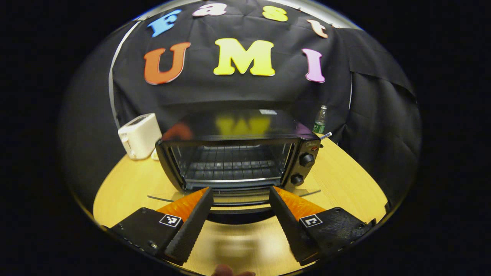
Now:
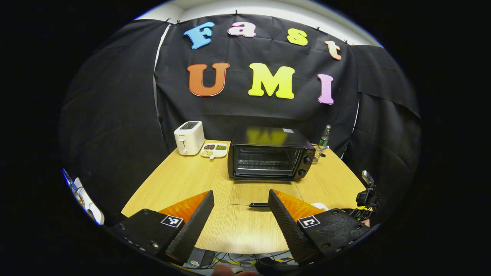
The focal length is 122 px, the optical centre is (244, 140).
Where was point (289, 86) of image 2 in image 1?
[267, 61]
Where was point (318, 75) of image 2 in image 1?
[303, 50]
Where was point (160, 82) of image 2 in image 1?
[117, 76]
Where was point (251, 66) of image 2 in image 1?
[217, 42]
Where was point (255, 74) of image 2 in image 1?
[222, 50]
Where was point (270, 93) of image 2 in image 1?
[242, 70]
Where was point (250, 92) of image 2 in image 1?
[216, 70]
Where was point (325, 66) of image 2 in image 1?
[310, 42]
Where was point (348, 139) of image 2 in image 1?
[343, 124]
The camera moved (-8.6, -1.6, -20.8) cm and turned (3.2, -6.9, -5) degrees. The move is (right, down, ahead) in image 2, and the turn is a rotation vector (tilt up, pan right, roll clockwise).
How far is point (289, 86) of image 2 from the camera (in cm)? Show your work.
Same point in image 1: (267, 61)
Lens distortion: too large to triangulate
Estimated depth ≈ 76.4 cm
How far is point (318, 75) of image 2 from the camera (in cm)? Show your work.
Same point in image 1: (303, 50)
Lens distortion: too large to triangulate
Estimated depth ≈ 68.1 cm
